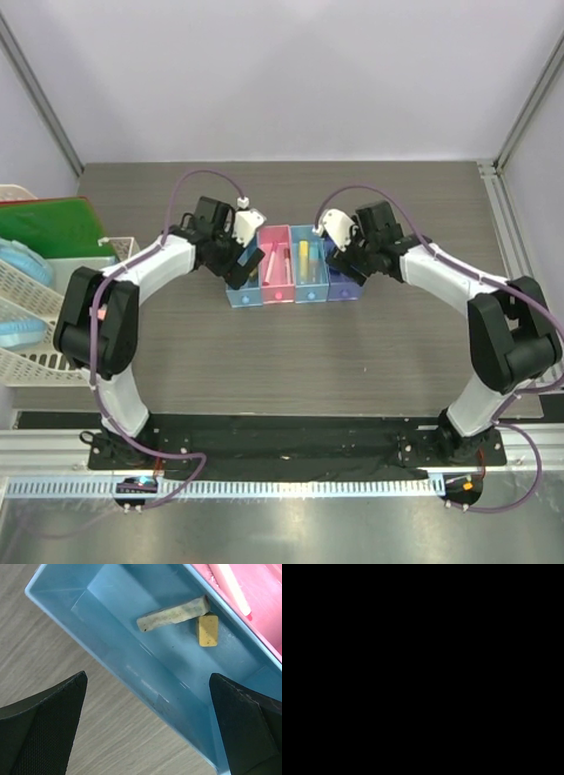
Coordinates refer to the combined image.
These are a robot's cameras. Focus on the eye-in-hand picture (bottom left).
the pink bin at pixel (279,625) forward distance from tips along the approach axis	4.5 cm.
the pink bin at pixel (279,625) offset left or right of the jaws	10.9 cm to the right.
